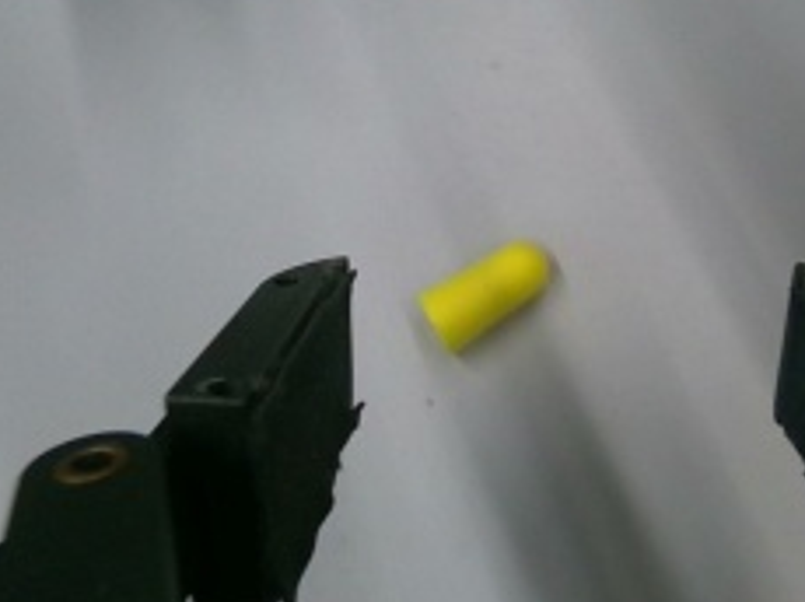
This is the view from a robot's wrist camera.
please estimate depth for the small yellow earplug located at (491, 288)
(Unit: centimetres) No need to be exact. 14 centimetres.
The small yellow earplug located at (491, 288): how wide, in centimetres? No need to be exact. 1 centimetre.
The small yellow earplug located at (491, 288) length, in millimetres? 24 millimetres.
